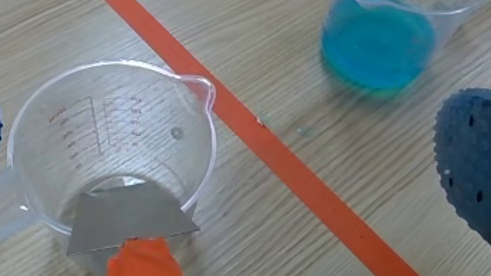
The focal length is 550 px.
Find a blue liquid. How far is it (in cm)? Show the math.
Location: (380, 48)
Edge pixels: (323, 31), (428, 60)
Size in pixels = √((428 - 323)² + (60 - 31)²) = 109 px
Real size ≈ 7.0 cm
Depth = focal length · real size / size in pixels = 550 · 7.0 / 109 = 35.3 cm
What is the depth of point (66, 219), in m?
0.315
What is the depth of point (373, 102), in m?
0.377
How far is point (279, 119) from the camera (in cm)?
36.6
